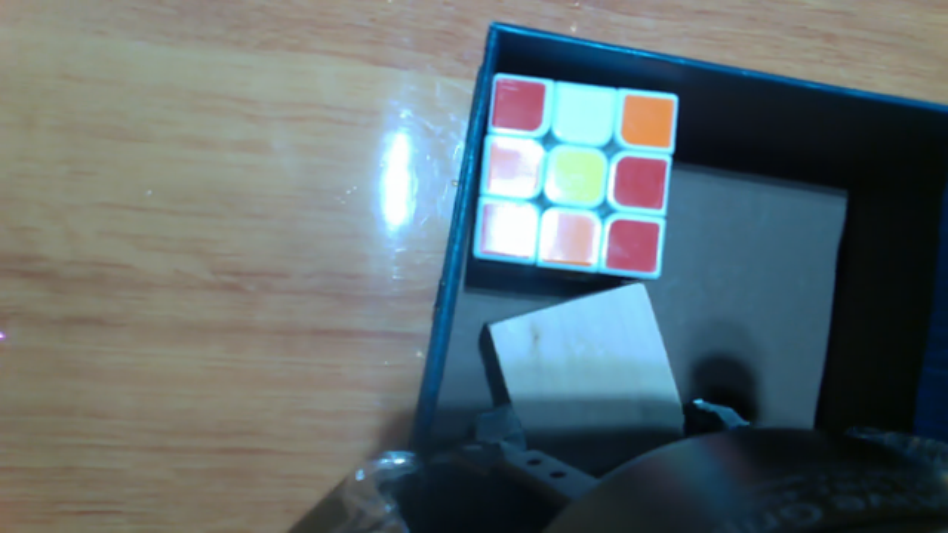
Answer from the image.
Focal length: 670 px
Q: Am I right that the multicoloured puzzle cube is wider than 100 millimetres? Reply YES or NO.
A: NO
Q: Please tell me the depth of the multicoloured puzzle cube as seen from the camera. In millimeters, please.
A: approximately 199 millimetres
